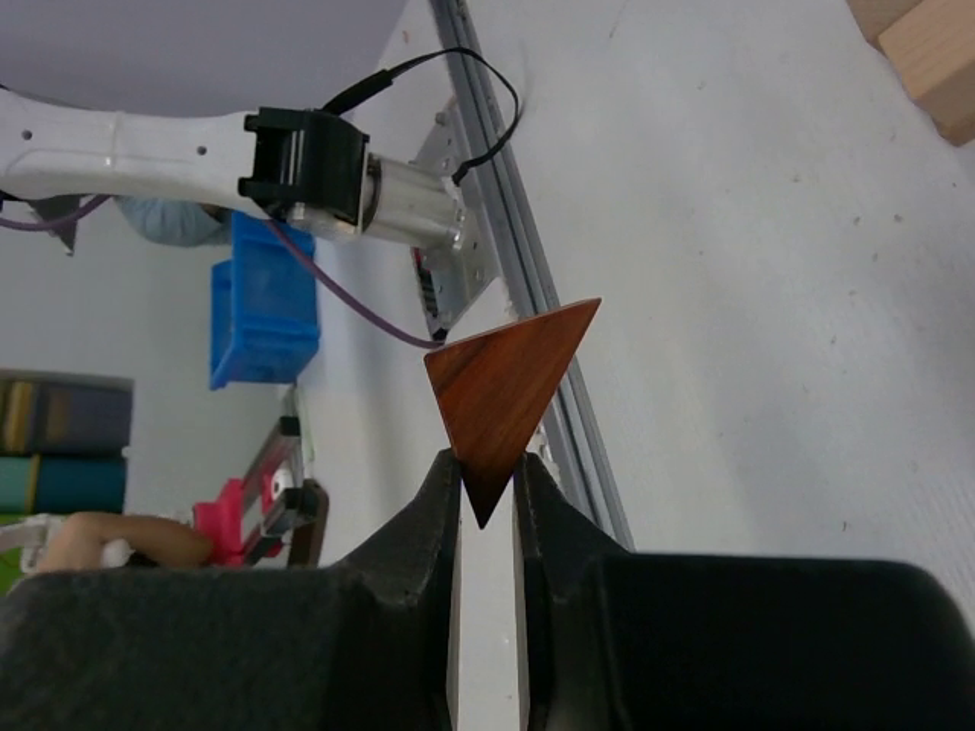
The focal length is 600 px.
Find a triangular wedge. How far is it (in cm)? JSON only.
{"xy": [508, 381], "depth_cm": 13.6}
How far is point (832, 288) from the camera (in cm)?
24.7
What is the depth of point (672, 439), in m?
0.310
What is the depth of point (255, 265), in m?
0.775
